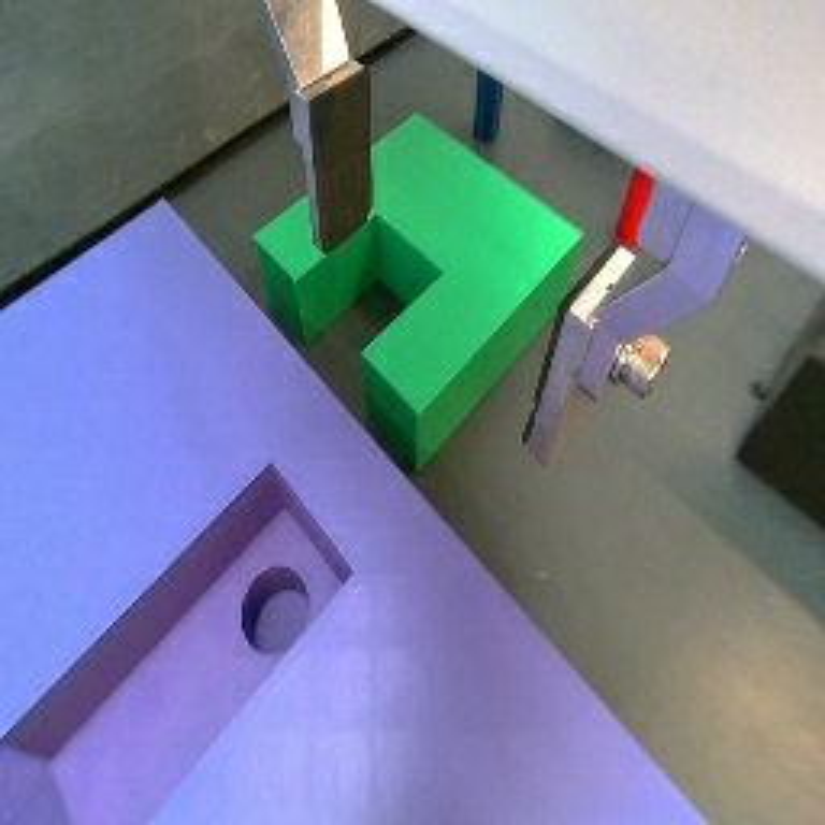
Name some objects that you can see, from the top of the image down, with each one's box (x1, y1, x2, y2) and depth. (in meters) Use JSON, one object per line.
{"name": "green U-shaped block", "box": [255, 116, 580, 471], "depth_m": 0.206}
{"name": "purple plastic block", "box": [0, 203, 703, 825], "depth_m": 0.116}

